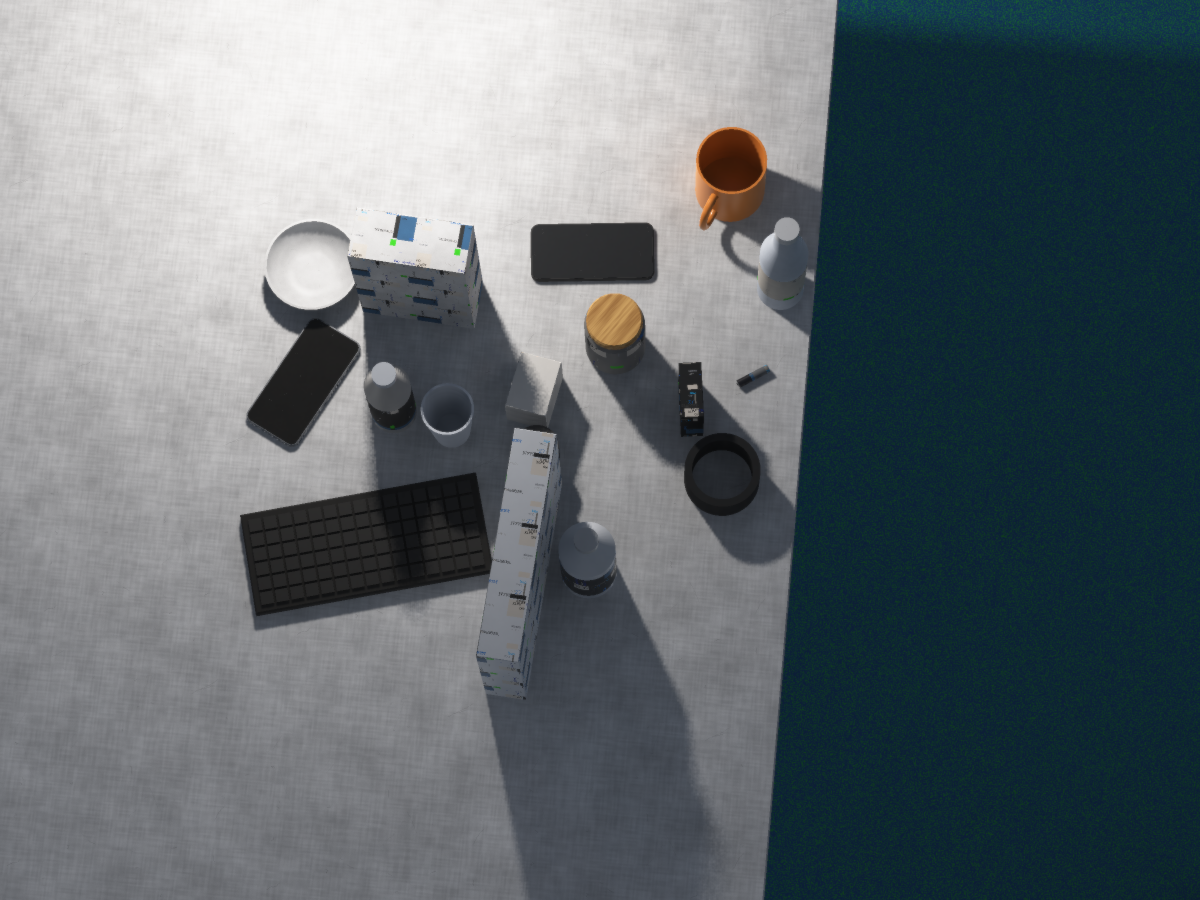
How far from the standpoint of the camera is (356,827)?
13.395 feet

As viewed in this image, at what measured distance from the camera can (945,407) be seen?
4883mm

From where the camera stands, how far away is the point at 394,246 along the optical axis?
13.256ft

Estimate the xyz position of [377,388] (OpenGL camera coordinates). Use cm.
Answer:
(-27.3, 7.5, -407.5)

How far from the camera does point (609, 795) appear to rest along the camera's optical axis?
160.94 inches

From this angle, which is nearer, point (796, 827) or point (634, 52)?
point (634, 52)

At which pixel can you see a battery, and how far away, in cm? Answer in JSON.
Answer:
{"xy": [753, 376], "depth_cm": 421.3}

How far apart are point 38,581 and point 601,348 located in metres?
0.764

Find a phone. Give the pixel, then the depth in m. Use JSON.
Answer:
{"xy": [303, 382], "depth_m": 4.223}

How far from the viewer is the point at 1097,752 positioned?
4.746 metres

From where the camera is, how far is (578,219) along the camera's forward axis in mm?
4283

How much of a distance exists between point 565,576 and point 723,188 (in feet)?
1.856

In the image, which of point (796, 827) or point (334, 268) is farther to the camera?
point (796, 827)

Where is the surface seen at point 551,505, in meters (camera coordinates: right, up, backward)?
(-0.059, -0.068, -4.059)

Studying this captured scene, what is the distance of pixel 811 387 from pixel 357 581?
39.41 inches

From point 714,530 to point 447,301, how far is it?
1.445 ft

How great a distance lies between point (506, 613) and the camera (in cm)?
390.9

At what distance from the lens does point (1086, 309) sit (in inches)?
193.64
